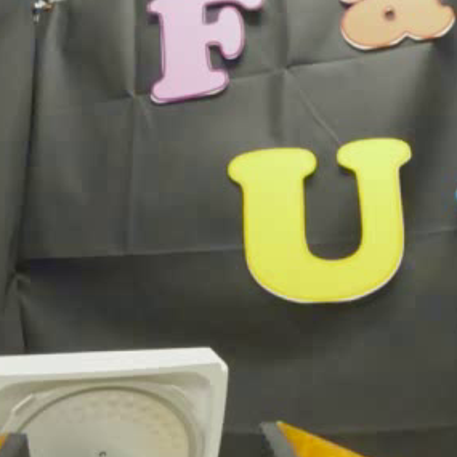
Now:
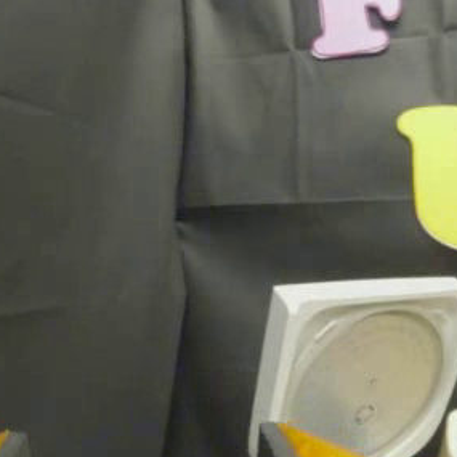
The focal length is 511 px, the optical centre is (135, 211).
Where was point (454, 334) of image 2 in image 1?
[204, 407]
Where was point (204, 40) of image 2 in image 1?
[50, 88]
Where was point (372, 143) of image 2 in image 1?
[205, 190]
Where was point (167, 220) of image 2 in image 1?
[3, 273]
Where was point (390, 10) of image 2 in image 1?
[232, 48]
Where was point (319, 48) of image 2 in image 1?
[158, 93]
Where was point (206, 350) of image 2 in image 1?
hidden
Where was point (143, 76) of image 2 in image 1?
out of view
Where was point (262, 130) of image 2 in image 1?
[97, 179]
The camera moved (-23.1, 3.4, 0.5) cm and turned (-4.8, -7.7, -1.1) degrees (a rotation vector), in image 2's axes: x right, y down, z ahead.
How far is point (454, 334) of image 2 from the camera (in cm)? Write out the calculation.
Same point in image 1: (204, 407)
Lens distortion: too large to triangulate
Depth by eye ≈ 49.0 cm
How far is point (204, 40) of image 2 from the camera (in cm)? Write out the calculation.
Same point in image 1: (50, 88)
Lens distortion: too large to triangulate
Depth by eye ≈ 133.8 cm
